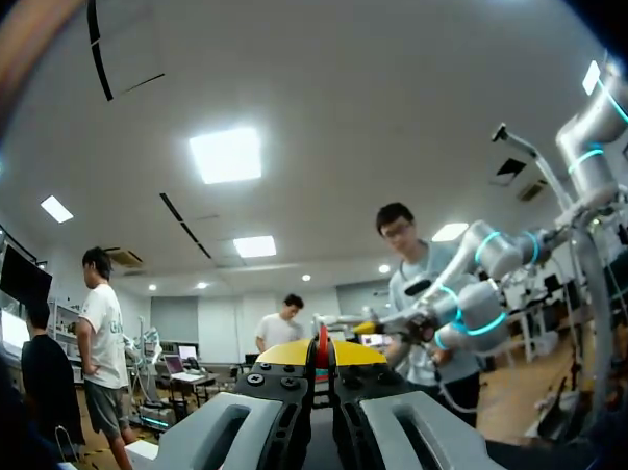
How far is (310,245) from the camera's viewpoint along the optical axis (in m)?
3.579

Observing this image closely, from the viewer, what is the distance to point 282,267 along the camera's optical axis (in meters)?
3.988

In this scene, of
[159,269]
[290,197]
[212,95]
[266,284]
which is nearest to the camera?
[212,95]

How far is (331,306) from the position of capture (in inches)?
182.04

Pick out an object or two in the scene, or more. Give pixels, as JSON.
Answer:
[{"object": "red tape", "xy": [322, 347]}]

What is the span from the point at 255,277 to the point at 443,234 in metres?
3.795

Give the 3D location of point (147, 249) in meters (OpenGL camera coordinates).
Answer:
(-2.712, -0.189, -2.834)

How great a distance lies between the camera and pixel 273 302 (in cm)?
485.8

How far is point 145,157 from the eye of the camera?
4.970ft

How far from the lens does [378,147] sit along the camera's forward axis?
193.6cm

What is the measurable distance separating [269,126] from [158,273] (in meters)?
3.832

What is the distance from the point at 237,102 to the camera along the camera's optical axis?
136.5 cm

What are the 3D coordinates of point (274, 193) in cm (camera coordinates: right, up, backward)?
(-43.7, 45.4, -238.2)

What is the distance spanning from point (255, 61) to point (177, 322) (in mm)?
5737

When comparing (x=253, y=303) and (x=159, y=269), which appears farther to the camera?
(x=253, y=303)

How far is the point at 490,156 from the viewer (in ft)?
6.470

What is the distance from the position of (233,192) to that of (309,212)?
0.986m

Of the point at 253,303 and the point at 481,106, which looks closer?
the point at 481,106
